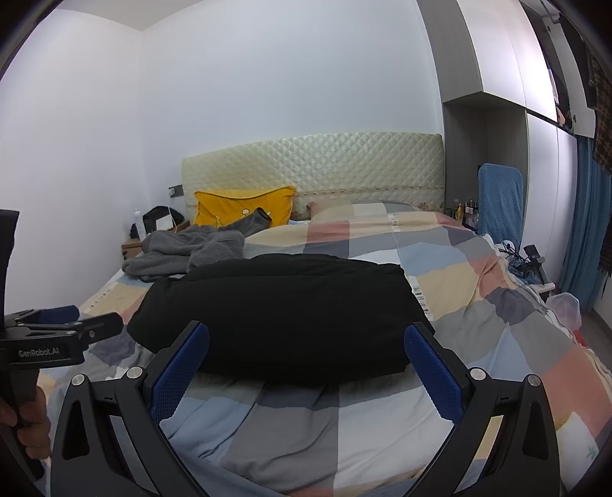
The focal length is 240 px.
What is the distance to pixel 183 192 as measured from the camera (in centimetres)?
155.0

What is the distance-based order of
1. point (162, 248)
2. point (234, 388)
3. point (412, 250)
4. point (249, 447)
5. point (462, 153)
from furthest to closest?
point (462, 153), point (162, 248), point (412, 250), point (234, 388), point (249, 447)

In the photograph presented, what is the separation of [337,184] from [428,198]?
0.583m

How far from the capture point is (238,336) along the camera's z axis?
33.2 centimetres

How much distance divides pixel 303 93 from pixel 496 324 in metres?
1.498

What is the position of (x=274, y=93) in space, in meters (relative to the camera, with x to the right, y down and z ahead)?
(-0.192, -1.025, 1.227)

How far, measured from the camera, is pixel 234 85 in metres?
1.219

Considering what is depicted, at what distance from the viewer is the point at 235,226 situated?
46.32 inches

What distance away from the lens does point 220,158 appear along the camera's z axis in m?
1.340

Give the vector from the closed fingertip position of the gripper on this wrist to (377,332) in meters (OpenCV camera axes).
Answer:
(0.105, 0.077, 0.188)

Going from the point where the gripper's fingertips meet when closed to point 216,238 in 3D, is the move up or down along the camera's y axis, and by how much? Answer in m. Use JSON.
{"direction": "up", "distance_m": 0.104}

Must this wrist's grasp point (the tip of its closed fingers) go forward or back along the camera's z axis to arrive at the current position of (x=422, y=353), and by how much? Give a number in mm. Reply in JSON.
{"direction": "back", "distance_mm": 36}

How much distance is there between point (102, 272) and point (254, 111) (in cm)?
145.2

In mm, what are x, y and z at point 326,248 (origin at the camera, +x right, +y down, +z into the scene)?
(84, -25, 909)

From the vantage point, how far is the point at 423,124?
1.197 meters

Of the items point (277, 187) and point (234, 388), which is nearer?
point (234, 388)

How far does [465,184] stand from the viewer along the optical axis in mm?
1240

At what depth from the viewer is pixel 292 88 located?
120.5 centimetres

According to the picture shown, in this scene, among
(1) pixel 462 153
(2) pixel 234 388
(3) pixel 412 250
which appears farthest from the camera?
(1) pixel 462 153

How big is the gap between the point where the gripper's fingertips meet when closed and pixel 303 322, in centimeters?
21.3

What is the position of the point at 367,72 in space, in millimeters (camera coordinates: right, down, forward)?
(395, -1149, 1112)

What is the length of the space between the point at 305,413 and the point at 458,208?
4.724 ft

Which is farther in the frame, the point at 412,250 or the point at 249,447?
the point at 412,250

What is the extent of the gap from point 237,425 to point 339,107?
5.054 feet

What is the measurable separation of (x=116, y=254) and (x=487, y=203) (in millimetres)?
2264

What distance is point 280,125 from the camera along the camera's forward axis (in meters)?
1.305

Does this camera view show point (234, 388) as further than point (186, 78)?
No
